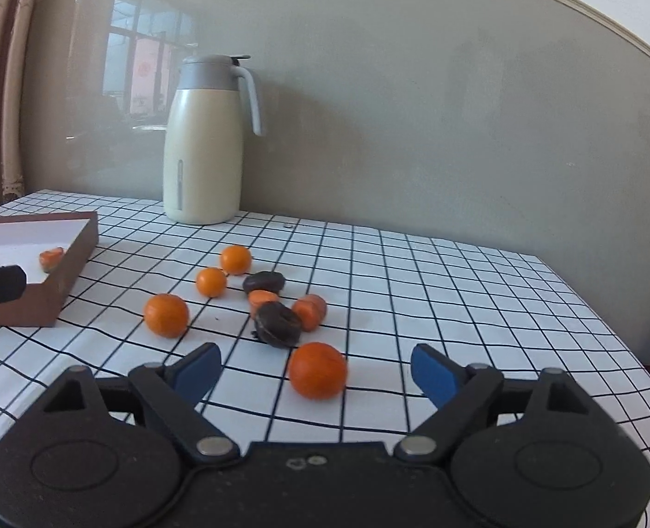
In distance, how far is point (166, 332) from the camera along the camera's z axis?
266 mm

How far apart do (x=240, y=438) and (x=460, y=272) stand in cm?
40.3

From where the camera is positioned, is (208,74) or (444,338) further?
(208,74)

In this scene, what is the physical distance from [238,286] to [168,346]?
0.123 metres

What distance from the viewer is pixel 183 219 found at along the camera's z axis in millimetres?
520

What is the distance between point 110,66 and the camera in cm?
54.9

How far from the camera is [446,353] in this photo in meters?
0.307

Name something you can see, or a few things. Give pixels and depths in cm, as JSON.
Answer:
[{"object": "white checked cloth", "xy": [465, 303], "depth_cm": 40.2}, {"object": "mandarin", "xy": [318, 371], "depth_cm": 22.7}]

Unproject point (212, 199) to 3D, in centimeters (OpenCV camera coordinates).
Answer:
(-17.7, -10.3, 51.9)

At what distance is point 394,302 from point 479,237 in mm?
339

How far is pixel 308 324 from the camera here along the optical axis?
304 mm

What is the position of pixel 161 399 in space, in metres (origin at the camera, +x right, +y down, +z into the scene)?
(-0.038, 0.031, 0.069)

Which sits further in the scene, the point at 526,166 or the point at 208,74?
the point at 526,166

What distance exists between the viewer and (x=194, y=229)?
0.516 metres

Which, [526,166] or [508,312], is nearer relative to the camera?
[508,312]

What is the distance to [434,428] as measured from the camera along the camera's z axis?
62mm

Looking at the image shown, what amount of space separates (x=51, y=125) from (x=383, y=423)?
930 millimetres

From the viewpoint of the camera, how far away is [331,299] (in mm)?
374
